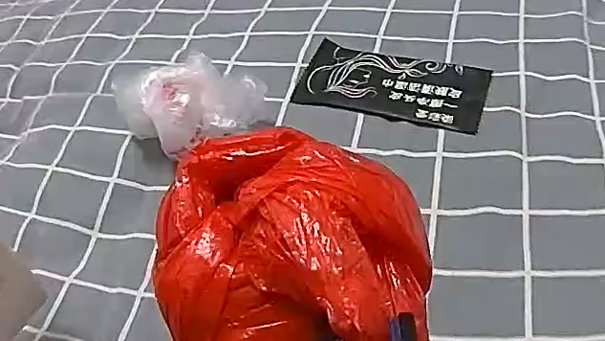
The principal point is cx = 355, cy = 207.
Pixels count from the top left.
Provide the 3D position vector of the black packet in the camera's frame, axes x right, y up, z forward, in mm. (26, 62, 368)
